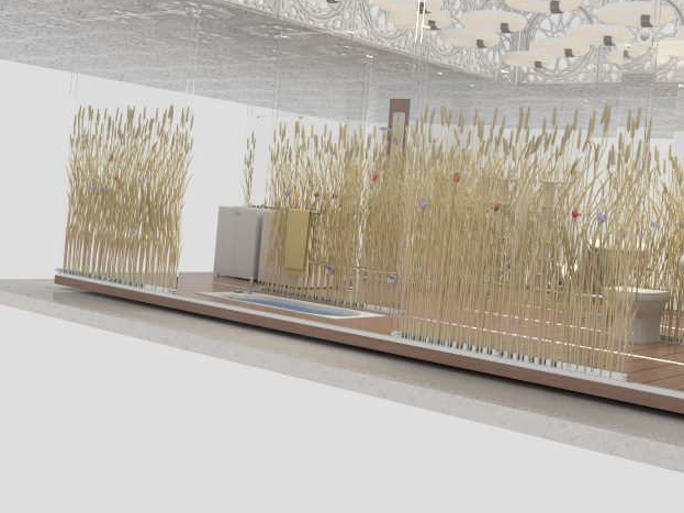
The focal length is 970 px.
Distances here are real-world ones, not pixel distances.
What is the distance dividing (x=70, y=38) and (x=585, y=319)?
8.66m

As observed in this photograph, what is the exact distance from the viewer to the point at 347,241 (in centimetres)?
914

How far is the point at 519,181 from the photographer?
6.60 meters

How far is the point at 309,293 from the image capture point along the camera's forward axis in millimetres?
9441

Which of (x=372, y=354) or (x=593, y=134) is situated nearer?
(x=593, y=134)

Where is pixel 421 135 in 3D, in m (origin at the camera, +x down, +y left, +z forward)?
(-0.89, -0.58, 7.11)

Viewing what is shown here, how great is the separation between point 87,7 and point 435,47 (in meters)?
4.68

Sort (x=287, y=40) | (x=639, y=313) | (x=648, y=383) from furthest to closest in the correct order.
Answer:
(x=287, y=40) → (x=639, y=313) → (x=648, y=383)

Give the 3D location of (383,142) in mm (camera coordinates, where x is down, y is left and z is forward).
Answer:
(-1046, -382, 8883)

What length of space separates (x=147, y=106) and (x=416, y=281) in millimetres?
3471

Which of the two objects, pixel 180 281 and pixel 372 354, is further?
pixel 180 281

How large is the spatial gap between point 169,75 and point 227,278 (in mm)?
2846

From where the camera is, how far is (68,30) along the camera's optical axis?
11777mm

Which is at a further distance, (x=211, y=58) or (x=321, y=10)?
(x=211, y=58)

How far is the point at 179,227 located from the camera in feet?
29.1

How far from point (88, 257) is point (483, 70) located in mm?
4702

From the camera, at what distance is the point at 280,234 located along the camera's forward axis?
9681 mm

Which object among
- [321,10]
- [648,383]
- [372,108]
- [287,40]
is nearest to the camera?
[648,383]

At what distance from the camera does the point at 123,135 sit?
9302 millimetres

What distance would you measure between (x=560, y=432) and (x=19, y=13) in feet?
26.5

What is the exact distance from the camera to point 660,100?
854cm

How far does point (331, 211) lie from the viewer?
9.27 metres

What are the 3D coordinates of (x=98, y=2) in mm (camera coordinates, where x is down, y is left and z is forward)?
(-2596, 2498, 9780)
